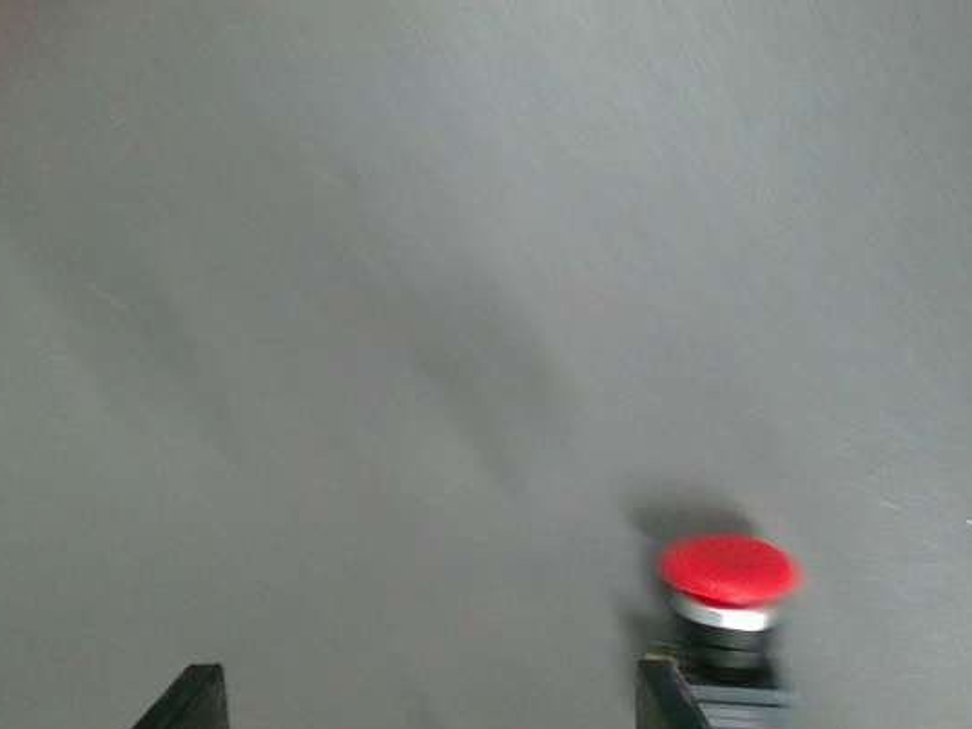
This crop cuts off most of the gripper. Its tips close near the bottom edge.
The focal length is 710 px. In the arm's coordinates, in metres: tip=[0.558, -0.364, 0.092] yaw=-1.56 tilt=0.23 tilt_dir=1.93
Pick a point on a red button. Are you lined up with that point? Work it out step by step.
Red button: pixel (726, 583)
Where the gripper would land: (506, 573)
Offset right in the image ≈ 0.073 m
Offset up in the image ≈ 0.009 m
Image right, in the arm's axes = (cos(yaw), sin(yaw)) = (cos(-1.56), sin(-1.56)) = (0.011, -1.000)
Image up, in the arm's axes = (-sin(yaw), cos(yaw)) = (1.000, 0.011)
Move = offset right × image right + offset up × image up = 0.073 × (0.011, -1.000) + 0.009 × (1.000, 0.011) = (0.010, -0.073) m
Goal = tip + move = (0.558, -0.364) + (0.010, -0.073) = (0.568, -0.437) m
Length of the move = √(0.010² + (-0.073)²) = 0.074 m
Lined up (within 0.02 m)? 0.074 ≥ 0.02, so no
